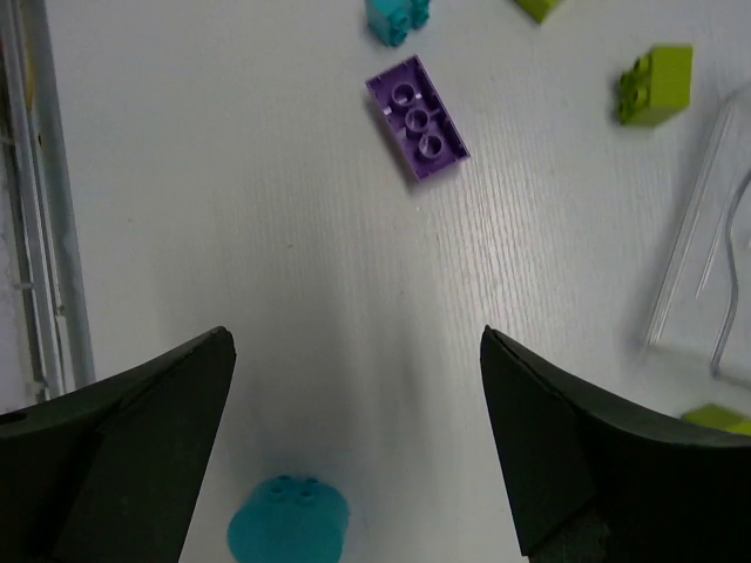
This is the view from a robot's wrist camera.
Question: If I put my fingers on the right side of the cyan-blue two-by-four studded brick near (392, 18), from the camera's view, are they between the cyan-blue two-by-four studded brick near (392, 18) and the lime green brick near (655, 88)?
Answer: yes

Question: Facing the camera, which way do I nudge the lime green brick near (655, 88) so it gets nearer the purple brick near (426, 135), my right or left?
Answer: right

